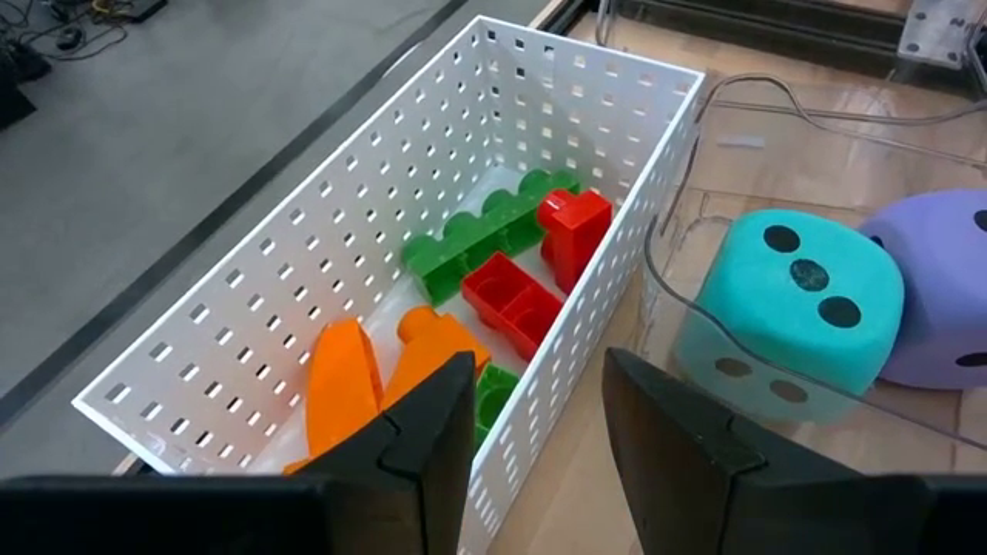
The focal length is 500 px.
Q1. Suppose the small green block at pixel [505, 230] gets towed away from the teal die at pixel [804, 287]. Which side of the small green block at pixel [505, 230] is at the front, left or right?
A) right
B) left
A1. B

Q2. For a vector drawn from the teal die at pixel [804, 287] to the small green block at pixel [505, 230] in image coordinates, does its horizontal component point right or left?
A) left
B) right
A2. A

